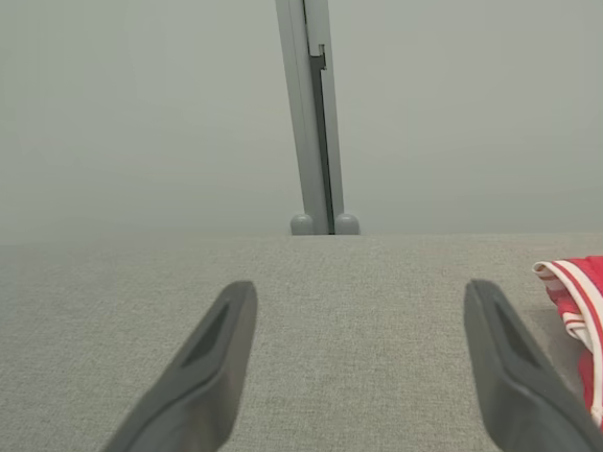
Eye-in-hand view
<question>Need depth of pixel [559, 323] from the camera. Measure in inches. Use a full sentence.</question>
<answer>Pixel [559, 323] appears at a camera distance of 13.5 in.</answer>
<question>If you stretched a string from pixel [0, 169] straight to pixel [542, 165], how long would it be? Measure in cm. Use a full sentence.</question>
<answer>Between pixel [0, 169] and pixel [542, 165], the distance is 88.5 cm.</answer>
